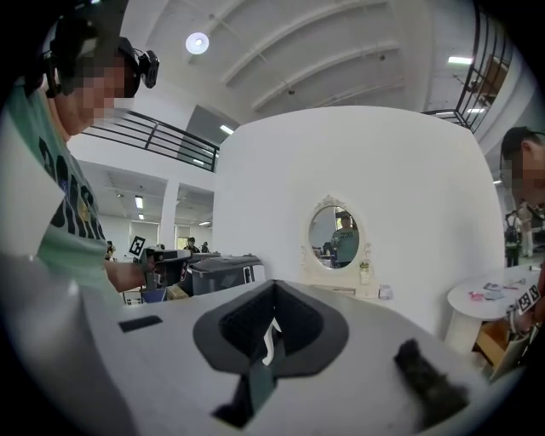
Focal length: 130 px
**How far into the scene is the spot at pixel x=329, y=197, counting from the camera in m?**
Depth: 1.12 m.

**Q: distance between the spot at pixel x=311, y=117 and the spot at pixel x=293, y=270 in m?**
That's roughly 1.86 m.

**Q: distance between the spot at pixel x=240, y=177 and the spot at pixel x=329, y=197 in m?**
~1.55 m

**How far away does the spot at pixel x=293, y=270 sit from the point where this was shot in m?**
Its depth is about 1.30 m.

